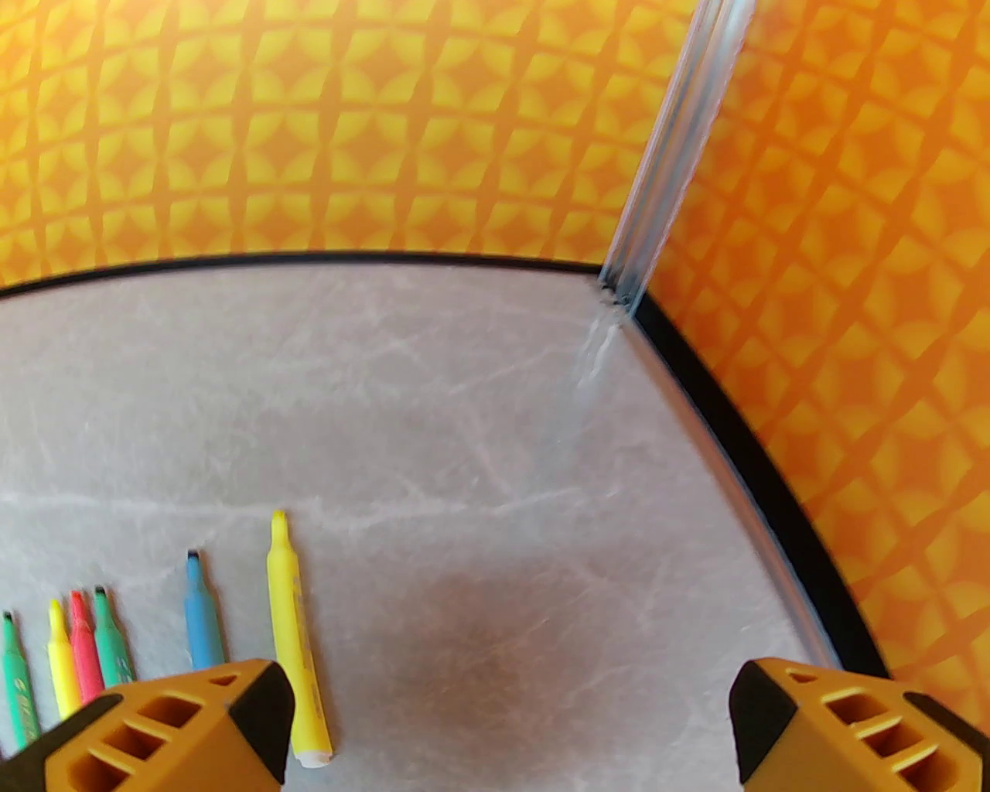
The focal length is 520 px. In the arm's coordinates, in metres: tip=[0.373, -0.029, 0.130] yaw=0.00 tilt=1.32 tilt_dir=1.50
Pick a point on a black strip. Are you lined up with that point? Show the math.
Black strip: at (773, 479)
Going straight down, the gripper lands at: (431, 770)
Offset right in the picture ≈ 0.242 m
Offset up in the picture ≈ 0.198 m
Picture right, in the arm's axes = (cos(yaw), sin(yaw)) = (cos(0.00), sin(0.00)) = (1.000, 0.000)
Picture up, in the arm's axes = (-sin(yaw), cos(yaw)) = (0.000, 1.000)
Move = offset right × picture right + offset up × picture up = 0.242 × (1.000, 0.000) + 0.198 × (0.000, 1.000) = (0.242, 0.198) m
Target = tip + move = (0.373, -0.029) + (0.242, 0.198) = (0.615, 0.169) m
Length of the move = √(0.242² + 0.198²) = 0.313 m
Lined up (within 0.02 m)? 0.313 ≥ 0.02, so no
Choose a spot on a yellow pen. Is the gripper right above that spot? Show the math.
Yellow pen: at (294, 642)
Going straight down, the gripper lands at: (431, 770)
Offset right in the picture ≈ -0.060 m
Offset up in the picture ≈ 0.043 m
Picture right, in the arm's axes = (cos(yaw), sin(yaw)) = (cos(0.00), sin(0.00)) = (1.000, 0.000)
Picture up, in the arm's axes = (-sin(yaw), cos(yaw)) = (0.000, 1.000)
Move = offset right × picture right + offset up × picture up = -0.060 × (1.000, 0.000) + 0.043 × (0.000, 1.000) = (-0.060, 0.043) m
Target = tip + move = (0.373, -0.029) + (-0.060, 0.043) = (0.313, 0.014) m
Length of the move = √((-0.060)² + 0.043²) = 0.074 m
Lined up (within 0.02 m)? 0.074 ≥ 0.02, so no
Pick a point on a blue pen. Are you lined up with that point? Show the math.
Blue pen: at (203, 619)
Going straight down, the gripper lands at: (431, 770)
Offset right in the picture ≈ -0.102 m
Offset up in the picture ≈ 0.044 m
Picture right, in the arm's axes = (cos(yaw), sin(yaw)) = (cos(0.00), sin(0.00)) = (1.000, 0.000)
Picture up, in the arm's axes = (-sin(yaw), cos(yaw)) = (0.000, 1.000)
Move = offset right × picture right + offset up × picture up = -0.102 × (1.000, 0.000) + 0.044 × (0.000, 1.000) = (-0.102, 0.044) m
Target = tip + move = (0.373, -0.029) + (-0.102, 0.044) = (0.271, 0.015) m
Length of the move = √((-0.102)² + 0.044²) = 0.111 m
Lined up (within 0.02 m)? 0.111 ≥ 0.02, so no
